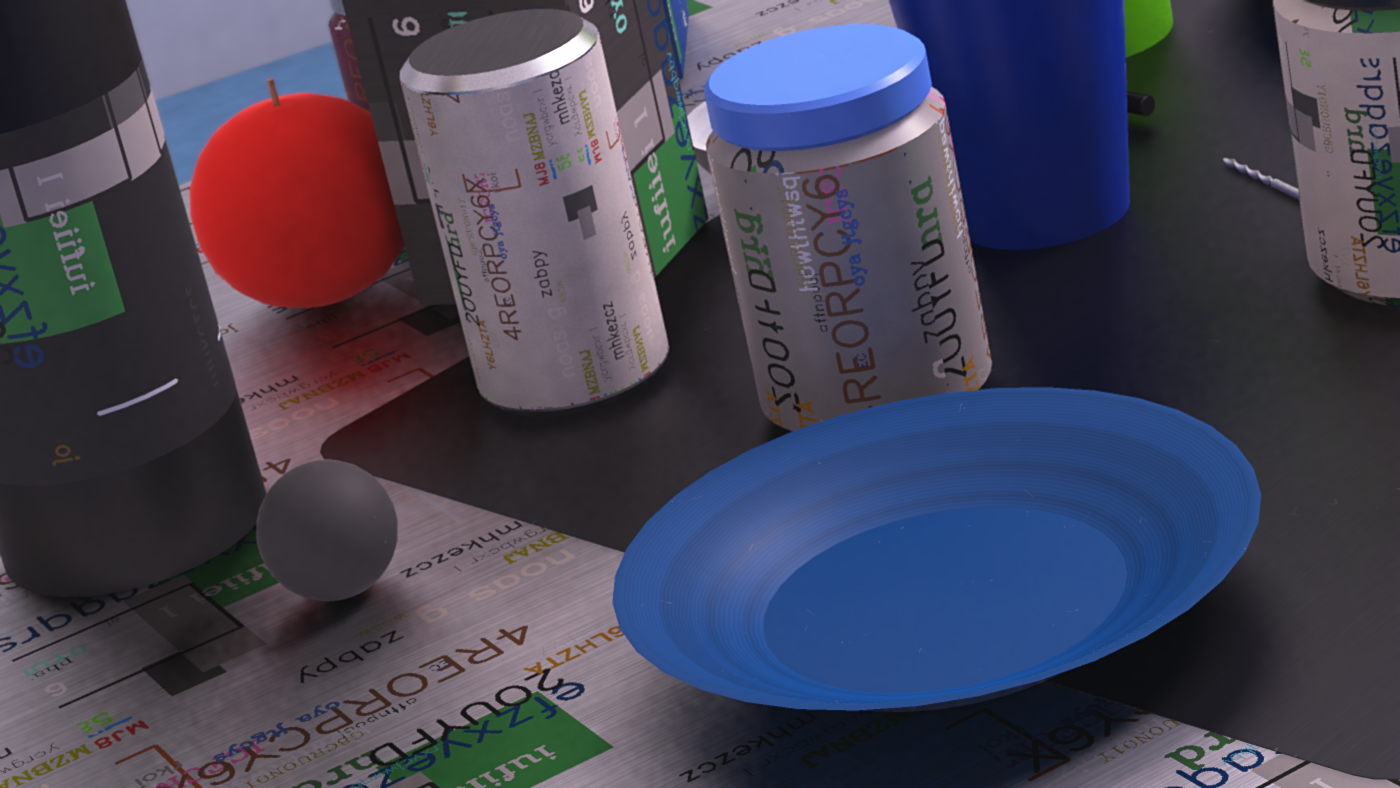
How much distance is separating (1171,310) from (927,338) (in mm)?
103

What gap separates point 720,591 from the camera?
0.950 meters

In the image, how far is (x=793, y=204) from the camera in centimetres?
100.2

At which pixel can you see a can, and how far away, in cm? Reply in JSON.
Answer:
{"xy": [536, 211], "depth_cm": 106.9}

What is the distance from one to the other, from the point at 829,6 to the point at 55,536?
510mm

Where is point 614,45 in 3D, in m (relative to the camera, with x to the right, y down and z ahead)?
(-0.030, -0.122, 1.165)

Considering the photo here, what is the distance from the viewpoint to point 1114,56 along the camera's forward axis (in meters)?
1.132

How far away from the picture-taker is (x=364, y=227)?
1200 millimetres

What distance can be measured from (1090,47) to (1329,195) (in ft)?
0.373

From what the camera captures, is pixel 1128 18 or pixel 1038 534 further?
pixel 1128 18

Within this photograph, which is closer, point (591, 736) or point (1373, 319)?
point (591, 736)

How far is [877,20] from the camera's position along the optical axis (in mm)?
1403

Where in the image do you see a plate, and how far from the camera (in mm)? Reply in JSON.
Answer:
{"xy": [936, 549], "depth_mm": 959}

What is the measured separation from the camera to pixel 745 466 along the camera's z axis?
991 mm

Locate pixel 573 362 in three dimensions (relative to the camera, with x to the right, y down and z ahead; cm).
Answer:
(-4.1, -1.0, 109.2)

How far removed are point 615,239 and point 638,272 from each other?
0.058 ft

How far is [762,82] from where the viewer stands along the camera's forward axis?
101.4 centimetres

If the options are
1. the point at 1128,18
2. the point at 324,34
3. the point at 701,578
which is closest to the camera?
the point at 701,578

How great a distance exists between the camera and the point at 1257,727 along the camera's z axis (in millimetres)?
847
